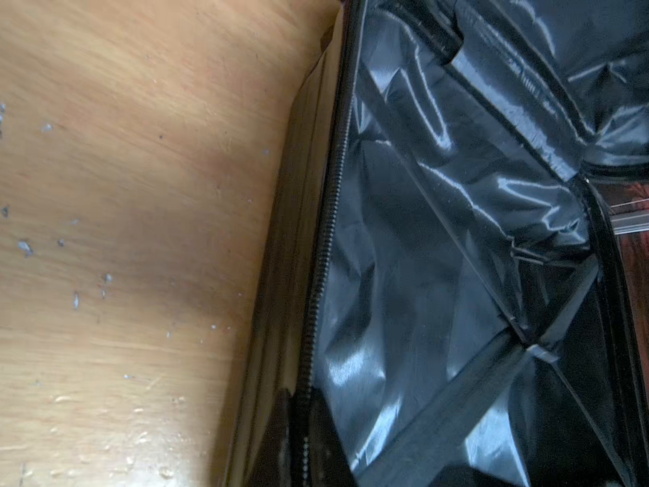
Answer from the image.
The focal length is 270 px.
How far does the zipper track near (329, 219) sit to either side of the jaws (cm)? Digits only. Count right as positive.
1.4
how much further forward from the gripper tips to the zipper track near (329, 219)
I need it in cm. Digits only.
2.5
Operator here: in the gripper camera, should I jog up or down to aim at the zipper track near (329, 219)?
up
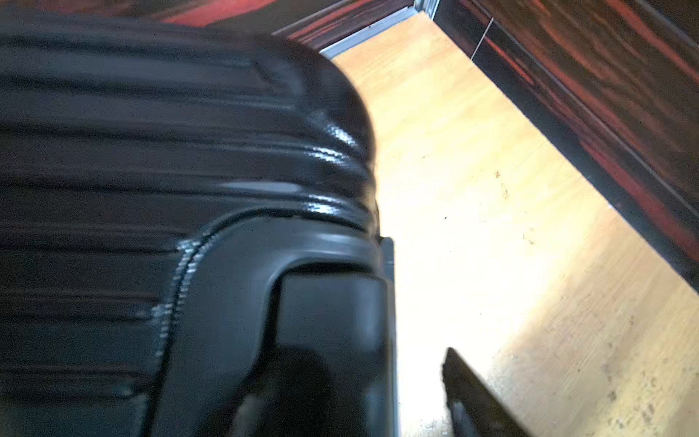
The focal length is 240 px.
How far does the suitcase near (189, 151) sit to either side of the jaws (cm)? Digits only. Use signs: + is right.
-6.3
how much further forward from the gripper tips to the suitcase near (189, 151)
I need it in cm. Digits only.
3.3
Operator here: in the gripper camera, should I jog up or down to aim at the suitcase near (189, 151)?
up
